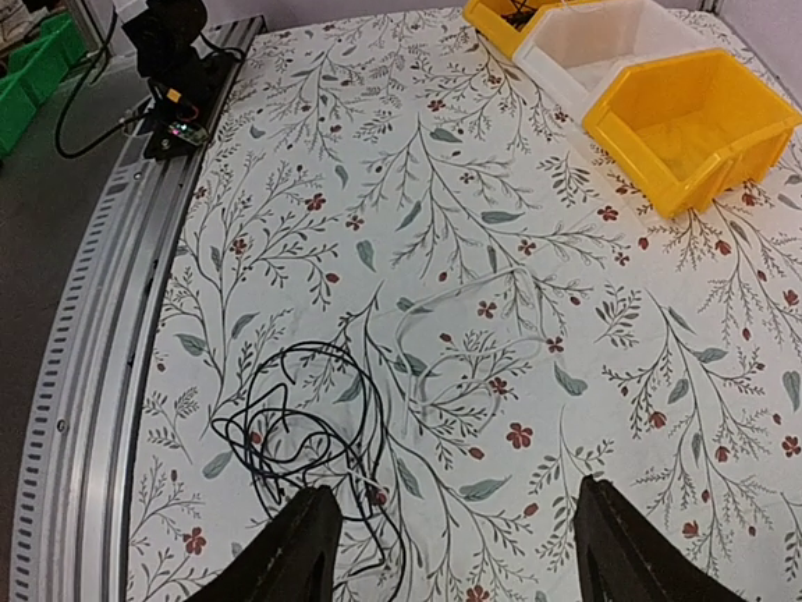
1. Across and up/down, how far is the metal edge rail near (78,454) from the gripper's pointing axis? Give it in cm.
left 28.9 cm; down 16.4 cm
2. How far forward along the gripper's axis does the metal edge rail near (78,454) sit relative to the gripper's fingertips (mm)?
123 mm
